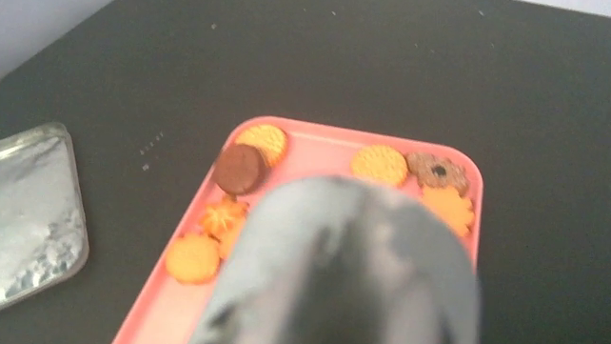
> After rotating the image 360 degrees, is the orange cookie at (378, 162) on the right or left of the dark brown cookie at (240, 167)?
right
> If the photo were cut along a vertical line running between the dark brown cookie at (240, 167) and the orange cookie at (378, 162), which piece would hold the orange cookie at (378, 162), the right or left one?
right
